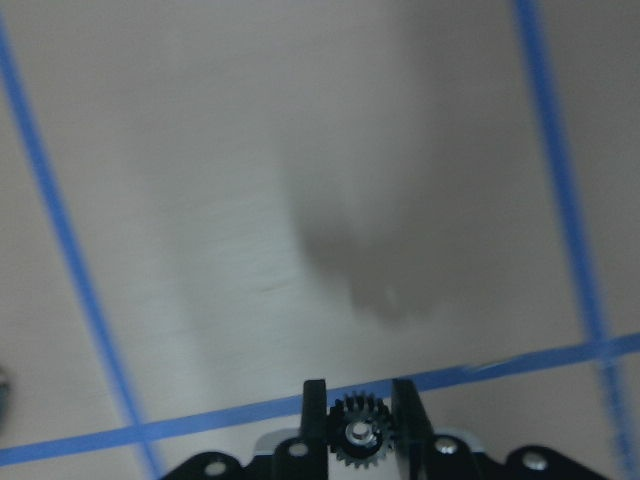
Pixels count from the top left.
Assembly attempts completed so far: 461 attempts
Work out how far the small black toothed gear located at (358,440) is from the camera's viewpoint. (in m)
The photo places the small black toothed gear located at (358,440) at a depth of 0.123 m.
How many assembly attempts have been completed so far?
461 attempts
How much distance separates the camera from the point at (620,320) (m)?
The range from the camera to the point at (620,320) is 0.213 m.
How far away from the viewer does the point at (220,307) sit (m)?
The point at (220,307) has a depth from the camera of 0.224 m.
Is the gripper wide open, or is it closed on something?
Closed on something
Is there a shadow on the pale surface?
Yes, there is a soft dark shadow on the surface.
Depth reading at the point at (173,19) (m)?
By my estimate, the point at (173,19) is 0.204 m from the camera.
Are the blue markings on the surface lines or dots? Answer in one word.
Lines
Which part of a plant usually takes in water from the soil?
The roots
